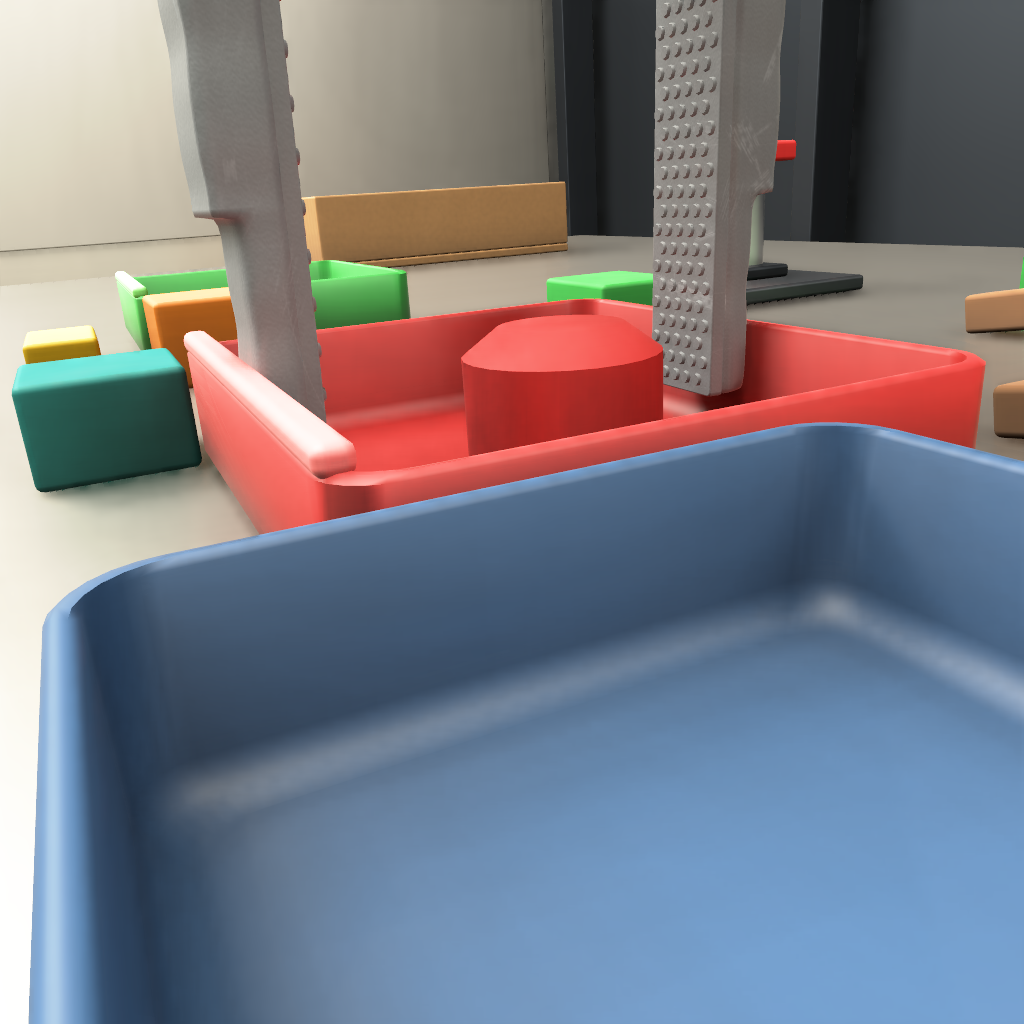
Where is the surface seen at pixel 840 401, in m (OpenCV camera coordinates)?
(0.051, -0.017, 0.137)

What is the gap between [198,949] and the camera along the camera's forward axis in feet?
0.243

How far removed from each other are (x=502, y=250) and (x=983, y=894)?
0.870m

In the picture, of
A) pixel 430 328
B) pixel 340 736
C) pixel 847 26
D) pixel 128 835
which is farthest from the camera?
pixel 847 26

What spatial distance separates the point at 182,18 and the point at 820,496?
12.2 centimetres

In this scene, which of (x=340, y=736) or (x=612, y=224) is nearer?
(x=340, y=736)

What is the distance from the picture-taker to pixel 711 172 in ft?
0.629

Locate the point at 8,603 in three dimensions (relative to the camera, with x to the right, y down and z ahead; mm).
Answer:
(-90, 16, 158)

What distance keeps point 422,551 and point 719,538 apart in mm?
42

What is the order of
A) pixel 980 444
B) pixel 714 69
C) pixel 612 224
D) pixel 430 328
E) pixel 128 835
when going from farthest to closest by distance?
pixel 612 224
pixel 430 328
pixel 980 444
pixel 714 69
pixel 128 835

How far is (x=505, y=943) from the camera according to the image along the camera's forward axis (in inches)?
2.90

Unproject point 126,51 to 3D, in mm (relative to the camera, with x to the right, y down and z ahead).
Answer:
(-488, -583, 1123)

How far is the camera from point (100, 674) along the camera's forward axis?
8.1 cm

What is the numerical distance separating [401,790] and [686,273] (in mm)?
149

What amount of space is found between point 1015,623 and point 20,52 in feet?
4.280

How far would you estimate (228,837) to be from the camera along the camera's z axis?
0.088m

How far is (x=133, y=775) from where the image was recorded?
86 mm

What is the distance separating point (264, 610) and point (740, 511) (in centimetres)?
6.2

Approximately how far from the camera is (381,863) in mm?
83

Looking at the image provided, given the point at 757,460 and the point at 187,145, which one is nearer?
the point at 757,460

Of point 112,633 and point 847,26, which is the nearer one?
point 112,633

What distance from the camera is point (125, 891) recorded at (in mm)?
61

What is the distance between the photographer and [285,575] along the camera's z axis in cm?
9.1
